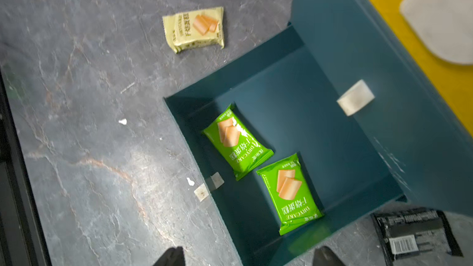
If something were placed exactly halfway between the pale yellow packet at (194, 28) and the black packet at (415, 235), would it appear to the left of the pale yellow packet at (194, 28)?
Answer:
No
If you widened the canvas to add room next to the black packet at (415, 235) on the side away from the pale yellow packet at (194, 28), which edge would you extend, left or right?
Answer:
Right
